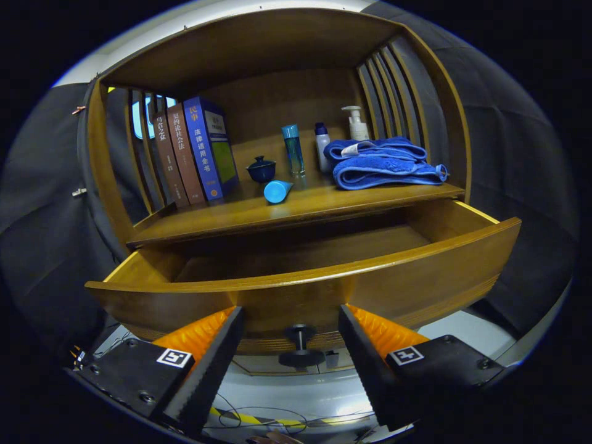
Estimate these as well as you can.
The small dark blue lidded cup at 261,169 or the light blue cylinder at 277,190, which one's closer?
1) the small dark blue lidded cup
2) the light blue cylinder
2
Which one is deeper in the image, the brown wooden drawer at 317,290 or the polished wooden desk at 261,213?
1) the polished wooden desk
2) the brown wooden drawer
1
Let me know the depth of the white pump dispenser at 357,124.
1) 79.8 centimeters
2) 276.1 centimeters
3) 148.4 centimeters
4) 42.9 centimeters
4
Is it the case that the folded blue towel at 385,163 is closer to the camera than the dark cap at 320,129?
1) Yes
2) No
1
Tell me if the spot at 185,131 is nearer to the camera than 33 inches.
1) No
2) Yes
2
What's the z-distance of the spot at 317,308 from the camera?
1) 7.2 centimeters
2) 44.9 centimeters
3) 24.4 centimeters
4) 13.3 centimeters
4
